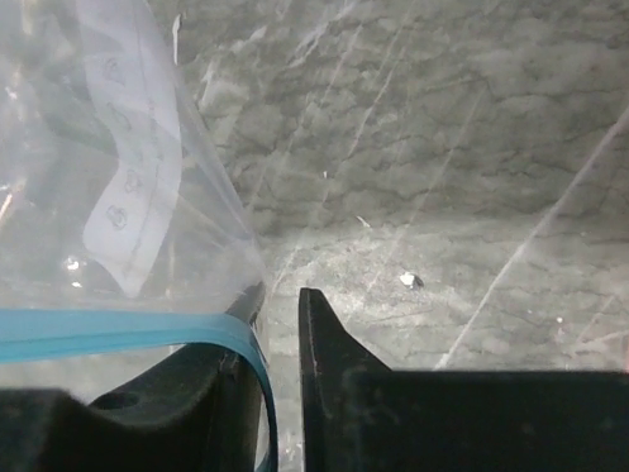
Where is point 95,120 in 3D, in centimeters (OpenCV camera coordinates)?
(-10.7, -5.6, 26.6)

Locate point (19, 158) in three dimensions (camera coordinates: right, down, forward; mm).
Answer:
(-159, -42, 292)

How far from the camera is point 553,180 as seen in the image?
18.9 centimetres

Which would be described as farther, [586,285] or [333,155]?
[333,155]

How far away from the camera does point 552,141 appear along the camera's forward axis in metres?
0.186

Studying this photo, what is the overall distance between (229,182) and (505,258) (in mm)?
119

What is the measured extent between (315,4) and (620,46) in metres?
0.106

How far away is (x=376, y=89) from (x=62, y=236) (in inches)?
7.46

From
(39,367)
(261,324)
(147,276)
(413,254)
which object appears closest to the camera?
(413,254)

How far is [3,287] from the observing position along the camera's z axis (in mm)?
323

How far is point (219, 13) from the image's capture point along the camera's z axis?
225 mm

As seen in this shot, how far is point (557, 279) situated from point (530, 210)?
26 millimetres

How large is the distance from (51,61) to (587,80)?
24.0cm

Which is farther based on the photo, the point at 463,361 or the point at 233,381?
the point at 463,361

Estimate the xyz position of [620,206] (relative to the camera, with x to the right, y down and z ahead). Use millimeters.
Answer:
(101, -10, 182)

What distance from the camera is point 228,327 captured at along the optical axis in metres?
0.109

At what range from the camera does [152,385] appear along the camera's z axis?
8.1cm

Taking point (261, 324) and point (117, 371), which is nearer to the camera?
point (261, 324)

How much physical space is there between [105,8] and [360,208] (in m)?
0.150

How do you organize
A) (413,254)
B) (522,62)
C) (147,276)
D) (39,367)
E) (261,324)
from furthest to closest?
(39,367) > (147,276) > (261,324) > (413,254) > (522,62)

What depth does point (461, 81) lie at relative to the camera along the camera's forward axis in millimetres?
193

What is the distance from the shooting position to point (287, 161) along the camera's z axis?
0.751 ft

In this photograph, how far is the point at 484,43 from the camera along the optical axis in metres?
0.187
